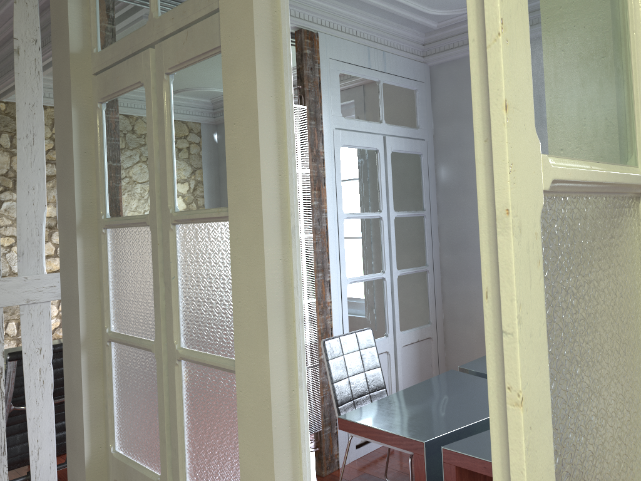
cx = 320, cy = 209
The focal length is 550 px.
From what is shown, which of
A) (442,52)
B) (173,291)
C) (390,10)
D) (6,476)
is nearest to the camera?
(173,291)

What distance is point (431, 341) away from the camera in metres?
4.33

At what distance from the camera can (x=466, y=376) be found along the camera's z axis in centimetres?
312

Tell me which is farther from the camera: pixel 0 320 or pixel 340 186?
pixel 340 186

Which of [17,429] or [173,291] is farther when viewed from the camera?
[17,429]

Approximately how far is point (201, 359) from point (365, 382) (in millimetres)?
1715

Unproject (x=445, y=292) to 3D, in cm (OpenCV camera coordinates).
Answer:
(100, 66, 442)

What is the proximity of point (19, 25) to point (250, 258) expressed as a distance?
5.84 ft

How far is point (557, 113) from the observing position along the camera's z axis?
578mm

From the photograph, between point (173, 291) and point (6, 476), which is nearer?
point (173, 291)

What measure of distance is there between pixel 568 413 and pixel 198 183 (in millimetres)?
1312

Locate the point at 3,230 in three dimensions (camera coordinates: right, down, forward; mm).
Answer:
(-2795, 188, 4887)

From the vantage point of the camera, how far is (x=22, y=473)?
367 cm

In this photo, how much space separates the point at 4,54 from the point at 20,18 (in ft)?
7.14

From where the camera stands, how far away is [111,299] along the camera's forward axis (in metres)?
2.11

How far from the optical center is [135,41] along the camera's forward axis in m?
1.91

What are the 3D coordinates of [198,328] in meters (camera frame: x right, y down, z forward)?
(-0.37, 0.36, 1.69)

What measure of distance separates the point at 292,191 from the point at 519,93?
3.06 ft

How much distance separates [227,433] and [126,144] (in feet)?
3.49

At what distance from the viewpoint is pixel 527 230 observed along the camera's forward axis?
18.8 inches

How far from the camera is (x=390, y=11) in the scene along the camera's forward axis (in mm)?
3785

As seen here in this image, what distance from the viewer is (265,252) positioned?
51.9 inches

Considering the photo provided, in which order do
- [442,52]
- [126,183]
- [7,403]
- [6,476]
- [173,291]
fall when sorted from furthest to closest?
[442,52] → [7,403] → [6,476] → [126,183] → [173,291]
